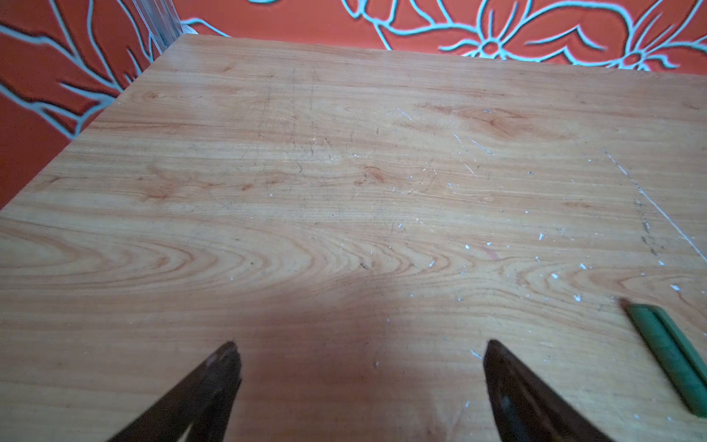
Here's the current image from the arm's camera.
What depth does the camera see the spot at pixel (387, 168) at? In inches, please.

9.4 inches

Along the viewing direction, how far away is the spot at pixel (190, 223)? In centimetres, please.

19.5 centimetres

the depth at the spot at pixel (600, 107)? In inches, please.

12.5 inches

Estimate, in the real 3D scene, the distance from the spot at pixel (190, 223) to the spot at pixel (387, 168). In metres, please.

0.173 metres

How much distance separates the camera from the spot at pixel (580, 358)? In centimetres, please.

15.4 centimetres

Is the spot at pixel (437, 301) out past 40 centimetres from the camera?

nope

